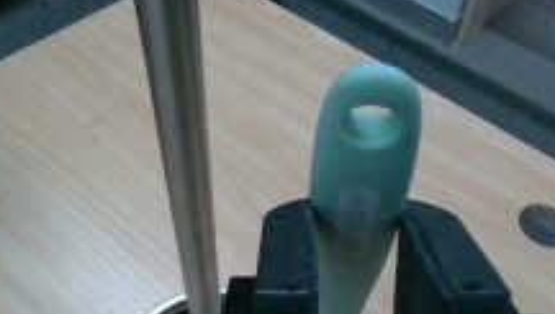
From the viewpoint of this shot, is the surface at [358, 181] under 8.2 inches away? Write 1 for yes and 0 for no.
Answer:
1
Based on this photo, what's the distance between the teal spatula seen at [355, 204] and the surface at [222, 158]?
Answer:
17.6 inches.
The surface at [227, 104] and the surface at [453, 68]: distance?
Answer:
46.1 inches.
